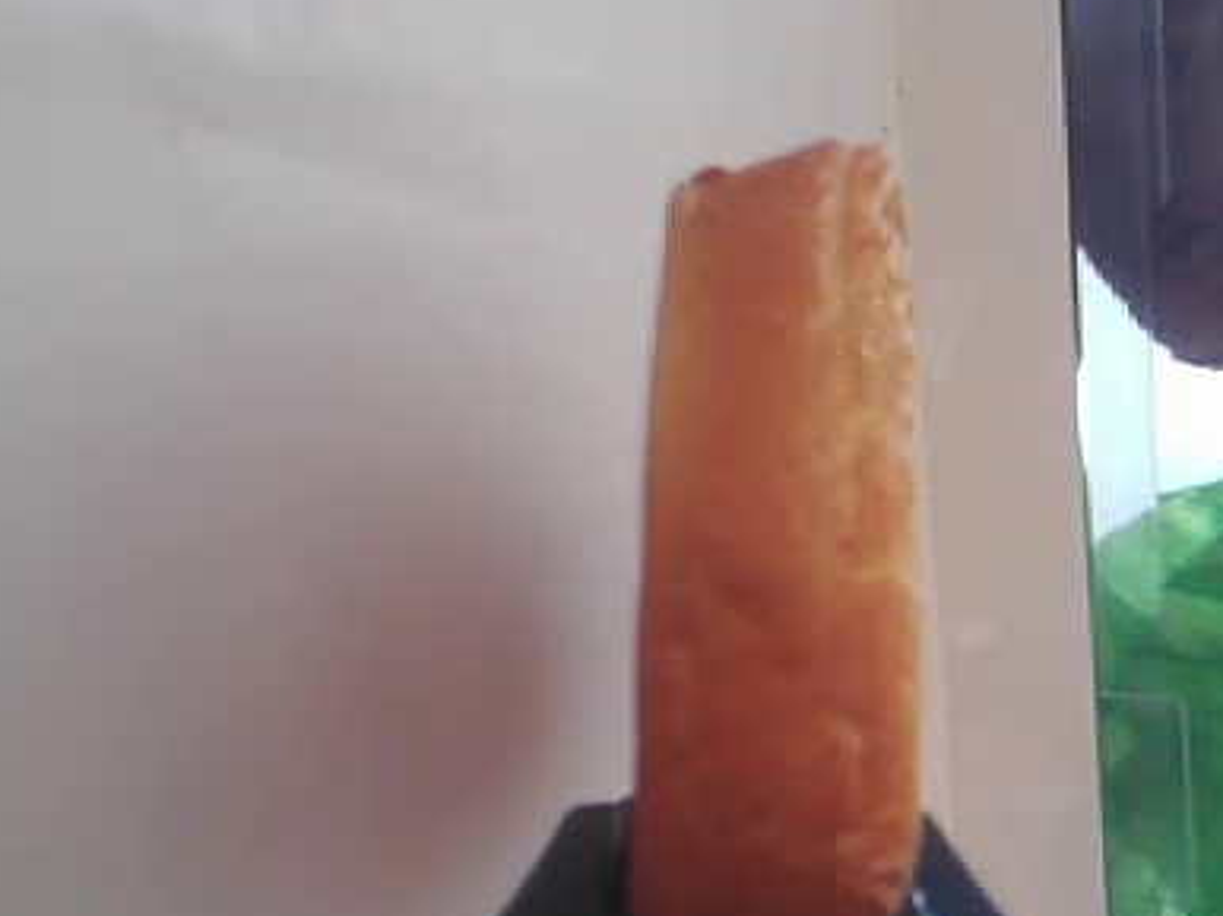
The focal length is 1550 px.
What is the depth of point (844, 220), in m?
0.11
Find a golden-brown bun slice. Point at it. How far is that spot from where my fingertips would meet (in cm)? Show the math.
Where the fingertips would meet: pixel (752, 871), depth ≈ 12.1 cm
Golden-brown bun slice: pixel (774, 828), depth ≈ 9.3 cm
Ahead = object depth − fingertip depth = 9.3 − 12.1 = -2.8 cm
Right of the fingertips ≈ 0.1 cm
Down from the fingertips ≈ -0.9 cm
Distance = √(ahead² + right² + down²) = √((-2.8)² + 0.1² + (-0.9)²) = 2.9 cm
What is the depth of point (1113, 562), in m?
0.27
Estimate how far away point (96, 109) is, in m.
0.14
